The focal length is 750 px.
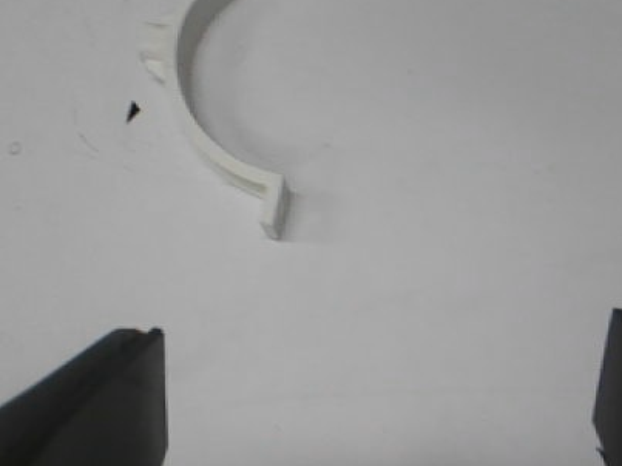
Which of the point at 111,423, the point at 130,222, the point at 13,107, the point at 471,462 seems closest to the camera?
the point at 111,423

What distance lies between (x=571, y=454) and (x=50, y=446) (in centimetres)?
23.0

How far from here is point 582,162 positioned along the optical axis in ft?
0.998

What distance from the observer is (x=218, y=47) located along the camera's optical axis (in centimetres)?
34.1

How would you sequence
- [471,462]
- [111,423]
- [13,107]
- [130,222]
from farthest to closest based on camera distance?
[13,107] → [130,222] → [471,462] → [111,423]

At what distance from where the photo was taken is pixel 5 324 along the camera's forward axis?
311 mm

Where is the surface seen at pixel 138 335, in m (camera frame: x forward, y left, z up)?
(0.113, 0.025, -0.015)

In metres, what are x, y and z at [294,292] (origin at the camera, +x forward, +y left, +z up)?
(0.302, 0.007, -0.023)

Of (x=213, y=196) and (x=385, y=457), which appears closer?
(x=385, y=457)

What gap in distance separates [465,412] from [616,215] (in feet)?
0.328

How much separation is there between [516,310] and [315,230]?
8.6 centimetres

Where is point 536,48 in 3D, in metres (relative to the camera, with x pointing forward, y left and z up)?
(0.323, -0.099, 0.081)

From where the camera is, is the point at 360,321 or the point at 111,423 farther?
the point at 360,321

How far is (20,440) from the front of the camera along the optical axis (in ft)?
0.269

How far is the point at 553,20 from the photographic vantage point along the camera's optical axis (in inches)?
12.84

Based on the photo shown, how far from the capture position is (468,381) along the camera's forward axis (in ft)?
0.928

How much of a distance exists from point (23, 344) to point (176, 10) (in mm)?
148

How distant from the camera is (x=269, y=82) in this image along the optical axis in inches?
13.11

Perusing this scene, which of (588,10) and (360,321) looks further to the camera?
(588,10)

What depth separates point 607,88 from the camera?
1.027ft

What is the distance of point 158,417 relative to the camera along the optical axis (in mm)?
115

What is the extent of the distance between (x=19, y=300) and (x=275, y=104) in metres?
0.129

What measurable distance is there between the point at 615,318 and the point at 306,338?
191mm
